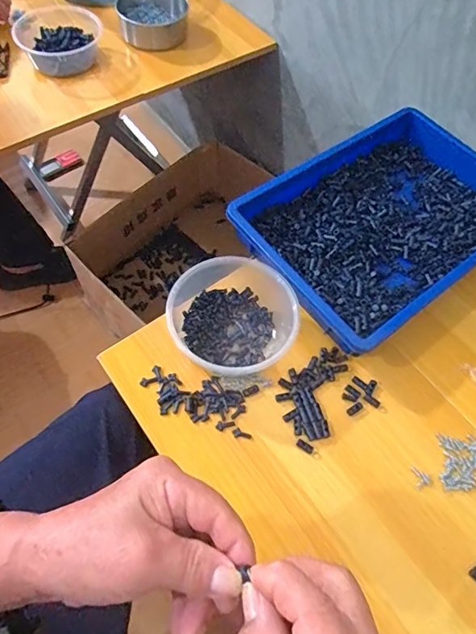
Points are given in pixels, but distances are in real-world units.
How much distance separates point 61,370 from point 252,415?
718 mm

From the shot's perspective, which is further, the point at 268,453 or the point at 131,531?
the point at 268,453

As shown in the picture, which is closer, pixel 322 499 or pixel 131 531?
pixel 131 531

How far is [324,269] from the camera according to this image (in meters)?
0.592

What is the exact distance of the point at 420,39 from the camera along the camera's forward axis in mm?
642

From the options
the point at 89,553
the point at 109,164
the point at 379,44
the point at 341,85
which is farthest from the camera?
the point at 109,164

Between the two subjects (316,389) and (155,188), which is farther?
(155,188)

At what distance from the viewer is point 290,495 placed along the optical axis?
482mm

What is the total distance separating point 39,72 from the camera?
30.90 inches

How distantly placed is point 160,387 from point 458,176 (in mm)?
540

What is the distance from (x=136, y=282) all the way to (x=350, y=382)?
746mm

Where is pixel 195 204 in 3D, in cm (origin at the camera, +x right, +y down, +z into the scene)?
(-11.5, -30.5, 120.9)

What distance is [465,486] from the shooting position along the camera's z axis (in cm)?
49.7

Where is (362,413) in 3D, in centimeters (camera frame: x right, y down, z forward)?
(13.7, 10.6, 52.6)

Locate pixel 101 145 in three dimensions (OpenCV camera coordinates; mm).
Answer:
(-334, -422, 1083)

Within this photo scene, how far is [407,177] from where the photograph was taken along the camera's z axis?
69.0 cm

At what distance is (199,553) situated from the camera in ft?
0.870

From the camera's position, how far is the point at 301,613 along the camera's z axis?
0.738 ft

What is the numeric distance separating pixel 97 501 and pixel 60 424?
0.273 meters

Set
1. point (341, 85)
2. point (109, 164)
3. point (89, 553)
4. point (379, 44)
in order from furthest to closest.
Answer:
1. point (109, 164)
2. point (341, 85)
3. point (379, 44)
4. point (89, 553)

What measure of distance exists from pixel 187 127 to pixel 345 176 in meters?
0.928

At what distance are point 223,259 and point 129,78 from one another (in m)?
0.464

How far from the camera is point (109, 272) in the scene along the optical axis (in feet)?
3.772
